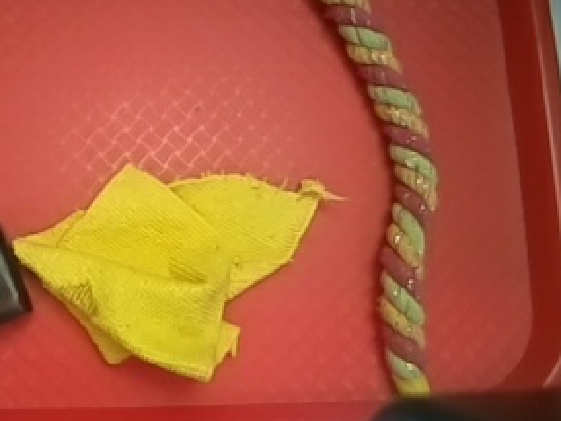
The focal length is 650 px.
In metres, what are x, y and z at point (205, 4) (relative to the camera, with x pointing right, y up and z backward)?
(-0.034, 0.097, -0.305)

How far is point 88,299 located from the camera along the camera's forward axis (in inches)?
9.85

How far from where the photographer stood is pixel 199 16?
304 millimetres

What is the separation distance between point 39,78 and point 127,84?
4.1 centimetres

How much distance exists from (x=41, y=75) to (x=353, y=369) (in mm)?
194

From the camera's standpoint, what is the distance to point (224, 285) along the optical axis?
0.884 feet

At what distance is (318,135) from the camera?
0.309 meters

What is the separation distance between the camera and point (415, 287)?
29.4 cm

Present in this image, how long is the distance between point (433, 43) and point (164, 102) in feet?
0.435

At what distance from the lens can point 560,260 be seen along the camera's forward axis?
31.9cm

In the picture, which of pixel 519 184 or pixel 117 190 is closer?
pixel 117 190

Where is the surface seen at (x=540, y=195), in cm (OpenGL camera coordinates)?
(12.0, 0.7, -32.7)

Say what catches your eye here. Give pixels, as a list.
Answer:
- multicolored rope (406, 139)

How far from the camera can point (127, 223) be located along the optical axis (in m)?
0.271

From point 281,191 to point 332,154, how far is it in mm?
32

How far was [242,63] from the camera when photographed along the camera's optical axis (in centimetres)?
30.5

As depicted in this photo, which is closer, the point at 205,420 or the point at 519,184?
the point at 205,420
